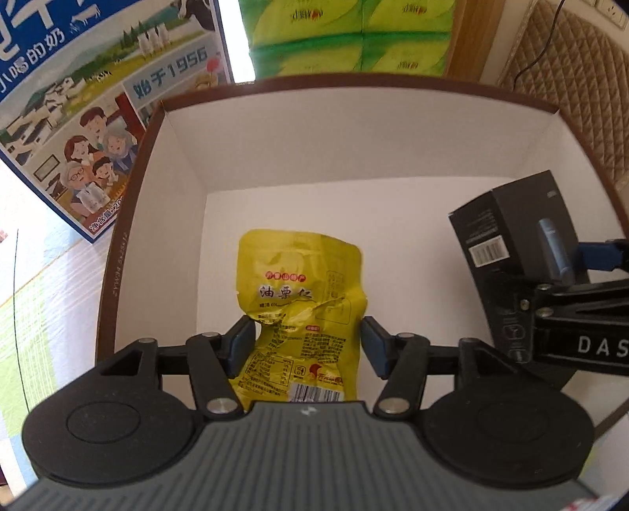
### Point to a white-lined box, then give the depth in meters. Write 'None' for anything that's not in the picture.
(354, 138), 0.223 meters

### Does this frame include the yellow snack pouch? True or false?
True

### From where the camera sits, does point (101, 370) lie nearer than point (300, 191)? True or false?
True

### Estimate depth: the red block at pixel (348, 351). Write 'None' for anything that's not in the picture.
None

